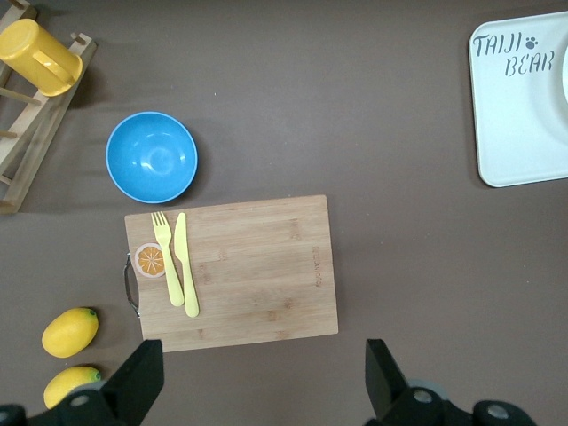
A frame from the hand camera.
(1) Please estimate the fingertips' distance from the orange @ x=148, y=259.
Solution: 445 mm
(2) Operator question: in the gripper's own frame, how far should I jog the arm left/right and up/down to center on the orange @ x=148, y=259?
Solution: left 214 mm and down 41 mm
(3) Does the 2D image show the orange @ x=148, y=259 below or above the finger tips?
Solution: above
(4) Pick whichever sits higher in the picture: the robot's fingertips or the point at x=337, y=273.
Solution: the point at x=337, y=273
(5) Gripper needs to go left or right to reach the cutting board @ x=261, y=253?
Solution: left
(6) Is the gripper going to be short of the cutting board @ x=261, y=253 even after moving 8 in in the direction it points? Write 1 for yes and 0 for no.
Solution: 1
